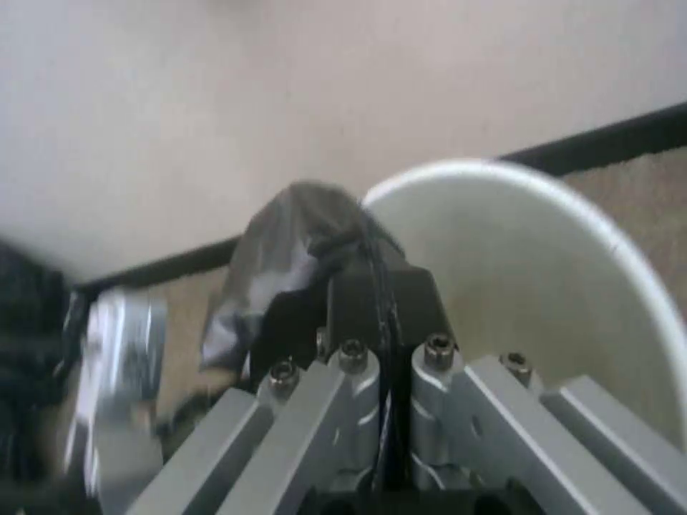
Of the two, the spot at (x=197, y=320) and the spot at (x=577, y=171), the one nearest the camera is the spot at (x=577, y=171).
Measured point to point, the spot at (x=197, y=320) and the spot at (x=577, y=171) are 0.72m apart.
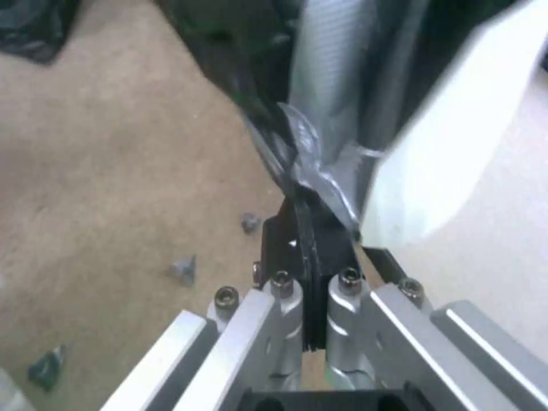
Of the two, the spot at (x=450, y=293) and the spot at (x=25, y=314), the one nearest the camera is the spot at (x=25, y=314).
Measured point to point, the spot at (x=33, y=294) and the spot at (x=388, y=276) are 0.70m apart.
